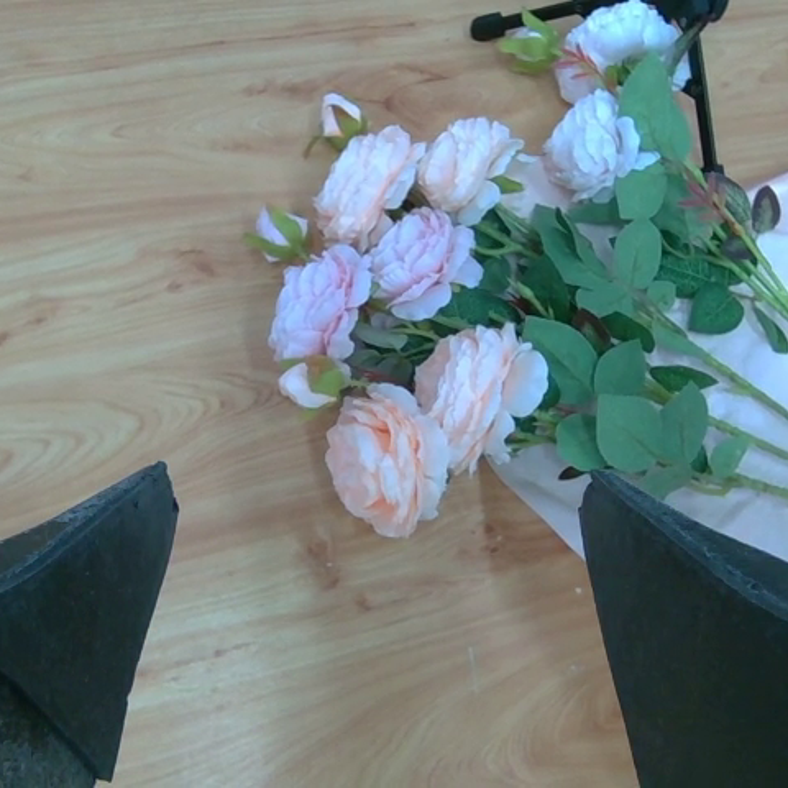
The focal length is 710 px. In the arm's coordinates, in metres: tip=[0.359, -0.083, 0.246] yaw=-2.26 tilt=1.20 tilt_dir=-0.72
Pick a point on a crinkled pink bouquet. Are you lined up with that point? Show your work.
Crinkled pink bouquet: pixel (513, 279)
Going straight down, the gripper lands at: (339, 569)
Error right in the image ≈ 0.088 m
Error up in the image ≈ 0.151 m
Image right, in the arm's axes = (cos(yaw), sin(yaw)) = (cos(-2.26), sin(-2.26)) = (-0.636, -0.772)
Image up, in the arm's axes = (-sin(yaw), cos(yaw)) = (0.772, -0.636)
Move = error right × image right + error up × image up = 0.088 × (-0.636, -0.772) + 0.151 × (0.772, -0.636) = (0.061, -0.164) m
Target = tip + move = (0.359, -0.083) + (0.061, -0.164) = (0.420, -0.247) m
Distance to move = √(0.061² + (-0.164)²) = 0.175 m
Lined up (within 0.02 m)? 0.175 ≥ 0.02, so no
